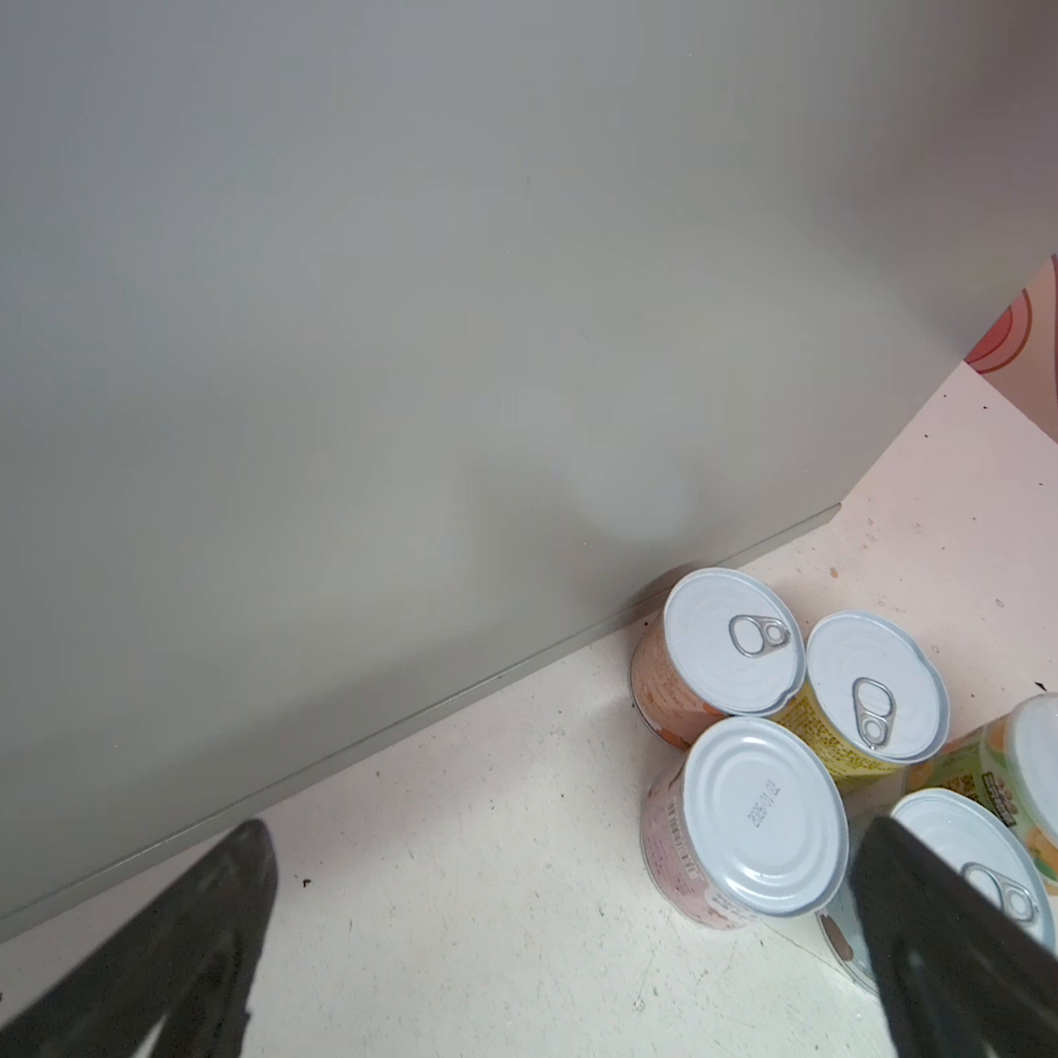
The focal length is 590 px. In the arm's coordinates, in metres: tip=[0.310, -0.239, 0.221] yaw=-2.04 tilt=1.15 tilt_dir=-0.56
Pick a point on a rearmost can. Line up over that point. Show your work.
Rearmost can: pixel (733, 642)
Spot straight below the gripper: (465, 968)
Error right in the image ~ 0.118 m
Error up in the image ~ 0.121 m
Image right, in the arm's axes = (cos(yaw), sin(yaw)) = (cos(-2.04), sin(-2.04)) = (-0.452, -0.892)
Image up, in the arm's axes = (-sin(yaw), cos(yaw)) = (0.892, -0.452)
Move = error right * image right + error up * image up = 0.118 * (-0.452, -0.892) + 0.121 * (0.892, -0.452) = (0.055, -0.160) m
Goal = tip + move = (0.310, -0.239) + (0.055, -0.160) = (0.365, -0.399) m
Length of the move = sqrt(0.055**2 + (-0.160)**2) = 0.169 m
Already lined up (within 0.02 m)? 0.169 >= 0.02, so no
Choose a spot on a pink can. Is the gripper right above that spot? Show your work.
Pink can: pixel (762, 816)
Spot straight below the gripper: (465, 968)
Error right in the image ~ 0.118 m
Error up in the image ~ 0.045 m
Image right, in the arm's axes = (cos(yaw), sin(yaw)) = (cos(-2.04), sin(-2.04)) = (-0.452, -0.892)
Image up, in the arm's axes = (-sin(yaw), cos(yaw)) = (0.892, -0.452)
Move = error right * image right + error up * image up = 0.118 * (-0.452, -0.892) + 0.045 * (0.892, -0.452) = (-0.013, -0.126) m
Goal = tip + move = (0.310, -0.239) + (-0.013, -0.126) = (0.297, -0.365) m
Length of the move = sqrt((-0.013)**2 + (-0.126)**2) = 0.127 m
Lined up (within 0.02 m)? 0.127 >= 0.02, so no
